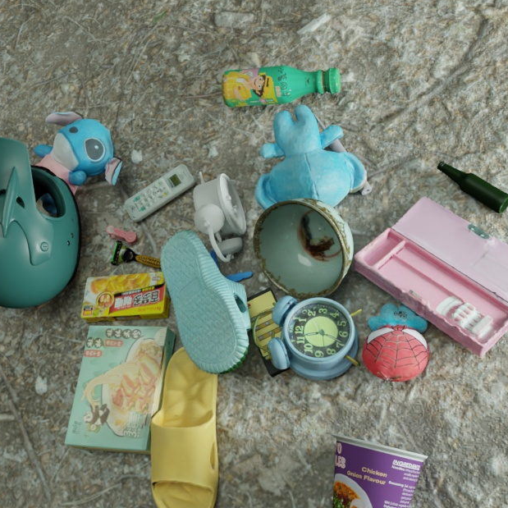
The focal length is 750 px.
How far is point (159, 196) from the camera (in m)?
1.339
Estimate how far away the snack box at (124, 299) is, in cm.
127.0
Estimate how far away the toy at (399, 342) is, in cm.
107.5
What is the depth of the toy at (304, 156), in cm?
123.6
